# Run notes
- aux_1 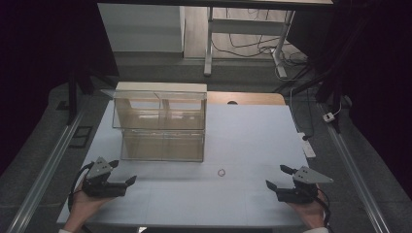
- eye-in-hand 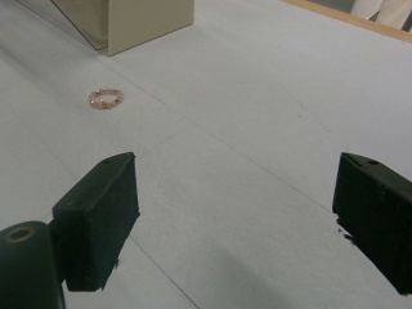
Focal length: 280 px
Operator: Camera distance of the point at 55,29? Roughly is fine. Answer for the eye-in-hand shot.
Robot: That's 33 cm.
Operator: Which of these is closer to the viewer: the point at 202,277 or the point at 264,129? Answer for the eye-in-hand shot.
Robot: Pretty sure it's the point at 202,277.
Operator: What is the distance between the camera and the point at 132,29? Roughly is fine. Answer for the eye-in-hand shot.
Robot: 29 cm.
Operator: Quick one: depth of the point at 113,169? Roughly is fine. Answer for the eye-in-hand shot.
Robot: The camera is 8 cm from the point at 113,169.
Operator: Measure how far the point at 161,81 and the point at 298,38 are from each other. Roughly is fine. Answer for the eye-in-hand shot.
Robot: My estimate is 19 cm.
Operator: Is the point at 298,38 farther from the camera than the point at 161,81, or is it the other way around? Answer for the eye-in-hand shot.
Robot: Farther: the point at 298,38
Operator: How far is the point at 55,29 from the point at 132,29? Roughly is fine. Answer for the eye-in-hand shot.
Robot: Close to 11 cm.
